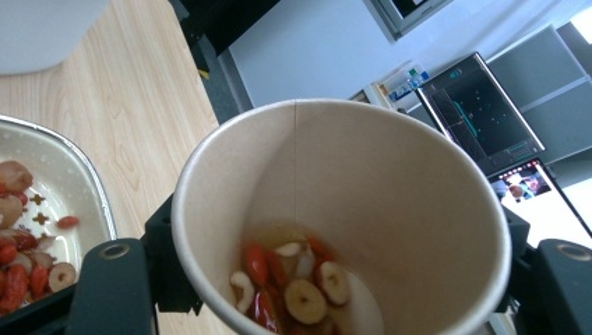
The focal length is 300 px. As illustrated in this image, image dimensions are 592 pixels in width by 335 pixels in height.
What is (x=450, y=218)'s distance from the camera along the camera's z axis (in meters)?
0.084

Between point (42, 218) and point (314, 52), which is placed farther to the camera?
point (314, 52)

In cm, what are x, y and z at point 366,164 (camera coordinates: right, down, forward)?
(2.5, -0.1, 10.9)

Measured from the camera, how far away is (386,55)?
4.500 feet

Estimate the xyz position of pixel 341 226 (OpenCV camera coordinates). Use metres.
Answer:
(0.020, 0.025, 0.129)

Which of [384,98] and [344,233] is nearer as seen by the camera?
[344,233]

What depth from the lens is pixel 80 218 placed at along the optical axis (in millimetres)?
184

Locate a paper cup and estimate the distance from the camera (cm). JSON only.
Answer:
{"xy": [335, 231], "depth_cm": 13.1}

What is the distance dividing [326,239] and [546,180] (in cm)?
165.4

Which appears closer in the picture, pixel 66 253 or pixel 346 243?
pixel 346 243

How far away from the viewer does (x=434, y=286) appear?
84mm

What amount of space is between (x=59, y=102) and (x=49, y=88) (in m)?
0.017

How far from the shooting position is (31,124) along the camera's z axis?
17.1 cm

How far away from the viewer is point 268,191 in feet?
0.373

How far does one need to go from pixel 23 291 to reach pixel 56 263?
0.89 inches

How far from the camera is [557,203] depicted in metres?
1.328

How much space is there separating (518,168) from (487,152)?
14.7 cm

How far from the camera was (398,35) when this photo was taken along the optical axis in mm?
1332
